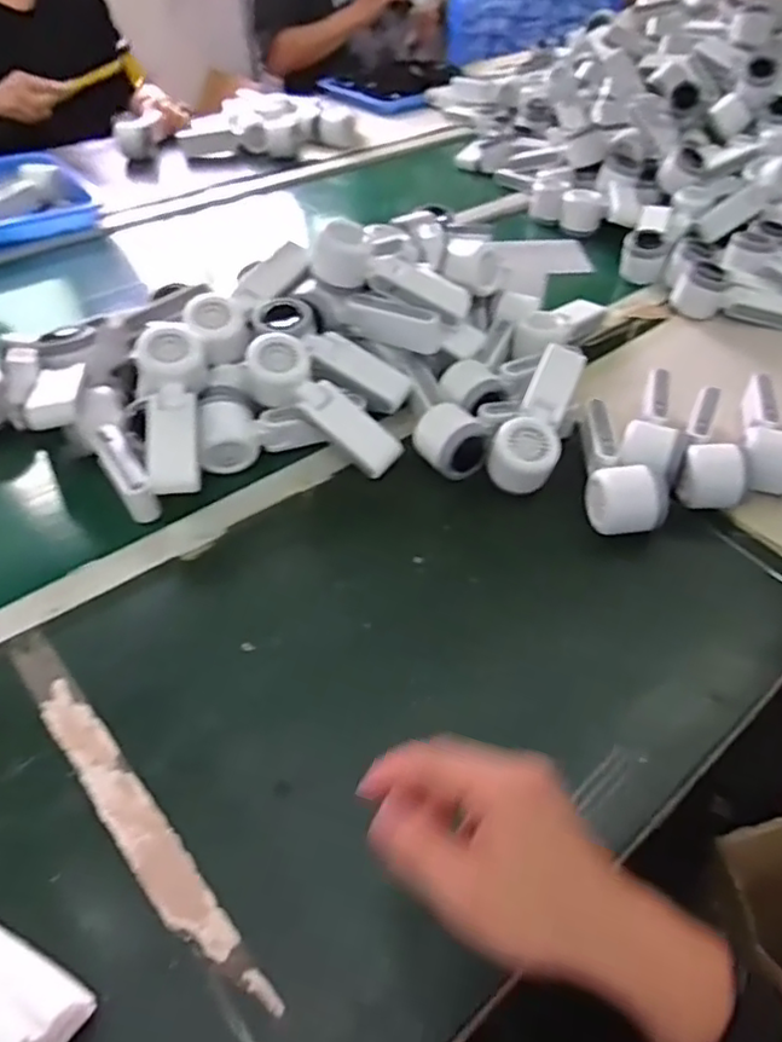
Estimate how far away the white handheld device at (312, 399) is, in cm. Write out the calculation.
Endpoints: (251, 342), (383, 476)
True size ≈ 18.0 cm
Size in the image = √((383 − 251)² + (476 − 342)²) = 188 px
Focal length ≈ 700 px
Distance = focal length × true size ÷ size in the image = 700 × 18.0 ÷ 188 = 67.0 cm
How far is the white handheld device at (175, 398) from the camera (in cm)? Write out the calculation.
Endpoints: (166, 321), (184, 493)
True size ≈ 15.6 cm
Size in the image = √((184 − 166)² + (493 − 321)²) = 173 px
Distance = focal length × true size ÷ size in the image = 700 × 15.6 ÷ 173 = 63.1 cm
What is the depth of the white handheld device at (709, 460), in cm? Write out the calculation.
Endpoints: (716, 388), (693, 509)
True size ≈ 12.0 cm
Size in the image = √((716 − 693)² + (509 − 388)²) = 123 px
Distance = focal length × true size ÷ size in the image = 700 × 12.0 ÷ 123 = 68.3 cm
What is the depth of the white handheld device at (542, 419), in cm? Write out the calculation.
Endpoints: (575, 350), (503, 491)
True size ≈ 15.1 cm
Size in the image = √((575 − 503)² + (491 − 350)²) = 158 px
Distance = focal length × true size ÷ size in the image = 700 × 15.1 ÷ 158 = 66.9 cm
